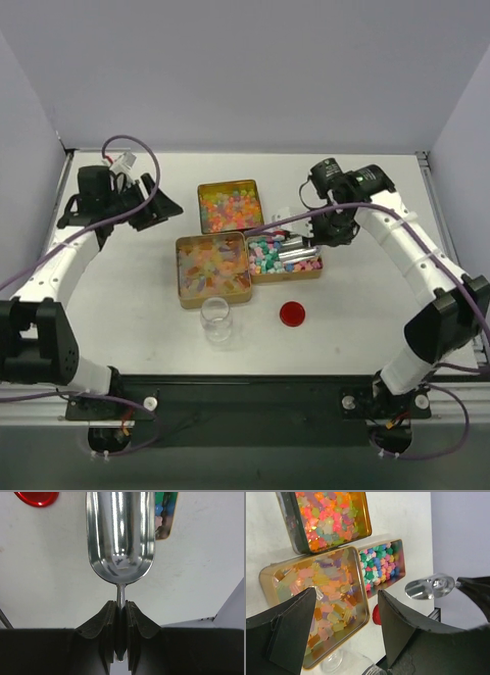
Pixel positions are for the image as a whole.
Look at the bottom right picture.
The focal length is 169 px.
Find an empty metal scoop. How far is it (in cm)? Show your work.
Pixel: (429, 587)
Endpoints: (406, 595), (454, 580)
Size in the image = sqrt((454 - 406)^2 + (595 - 580)^2) = 50 px
Physical size: about 11.2 cm
Depth = focal length * physical size / size in the image = 169 * 11.2 / 50 = 37.9 cm
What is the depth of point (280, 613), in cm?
8.8
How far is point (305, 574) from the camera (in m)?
0.314
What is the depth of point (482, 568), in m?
0.699
